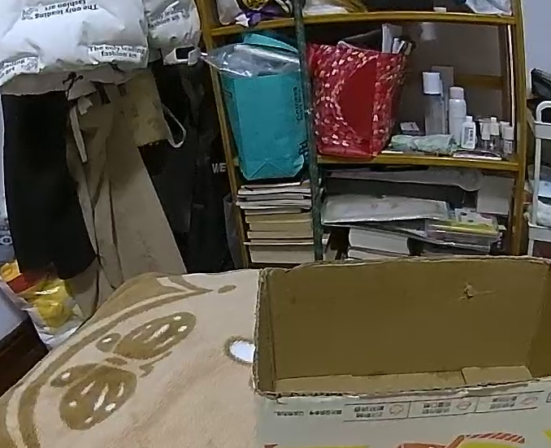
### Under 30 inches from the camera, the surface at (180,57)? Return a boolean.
false

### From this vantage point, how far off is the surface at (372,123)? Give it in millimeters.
1091 millimeters

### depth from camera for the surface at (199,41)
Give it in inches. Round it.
42 inches

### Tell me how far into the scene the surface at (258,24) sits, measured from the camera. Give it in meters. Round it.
1.06 meters

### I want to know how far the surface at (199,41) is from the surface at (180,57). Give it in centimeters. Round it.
6 centimeters

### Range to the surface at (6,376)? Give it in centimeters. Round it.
119 centimeters

